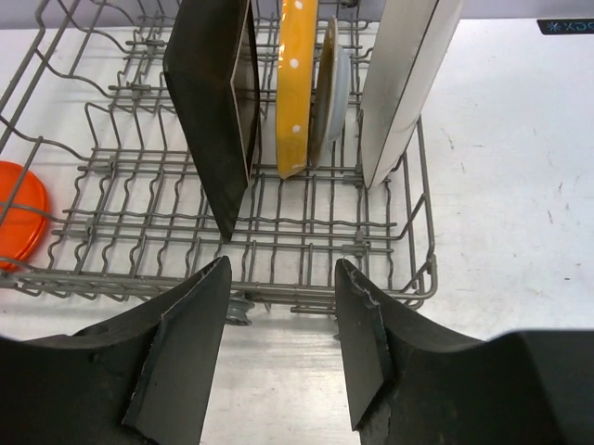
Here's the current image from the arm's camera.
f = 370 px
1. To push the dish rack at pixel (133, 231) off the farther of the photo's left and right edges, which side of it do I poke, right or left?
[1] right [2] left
[2] left
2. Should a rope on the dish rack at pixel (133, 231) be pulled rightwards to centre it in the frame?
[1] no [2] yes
[2] yes
